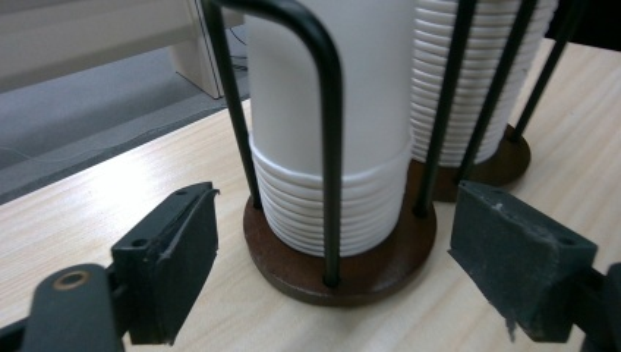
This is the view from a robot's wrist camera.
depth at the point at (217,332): 14 cm
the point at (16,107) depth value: 175 cm
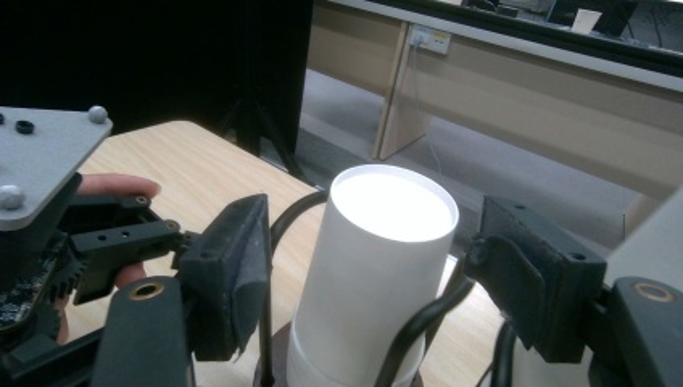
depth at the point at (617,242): 159 cm
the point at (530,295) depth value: 7 cm
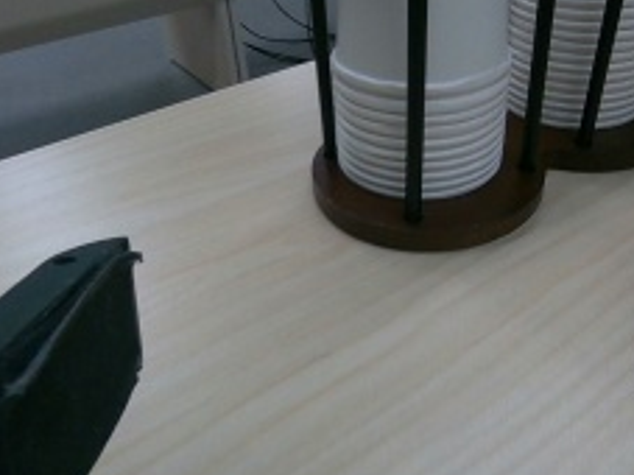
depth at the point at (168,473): 18 cm
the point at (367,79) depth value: 24 cm
